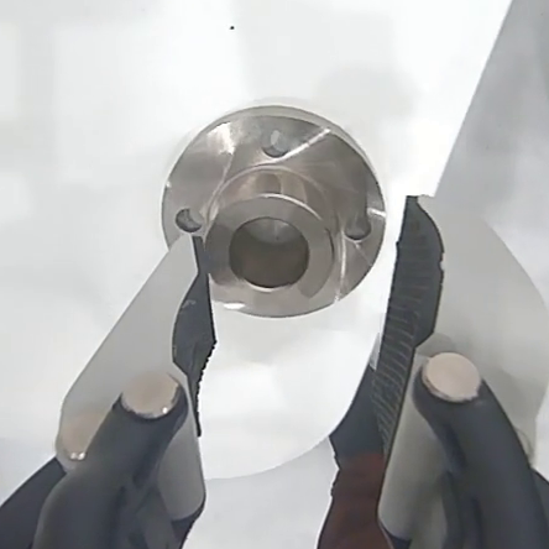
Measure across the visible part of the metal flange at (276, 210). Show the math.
True size ≈ 5.4 cm
Edge pixels: (207, 125), (345, 294)
Apparent size = √((345 − 207)² + (294 − 125)²) = 218 px
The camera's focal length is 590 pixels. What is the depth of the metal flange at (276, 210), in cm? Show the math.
Depth = focal length × true size / apparent size = 590 × 5.4 / 218 = 14.6 cm
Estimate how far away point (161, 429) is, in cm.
8.2
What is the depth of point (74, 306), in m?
0.17
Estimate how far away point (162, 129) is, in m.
0.14
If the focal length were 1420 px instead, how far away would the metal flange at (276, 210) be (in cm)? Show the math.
Depth = focal length × true size / apparent size = 1420 × 5.4 / 218 = 35.2 cm
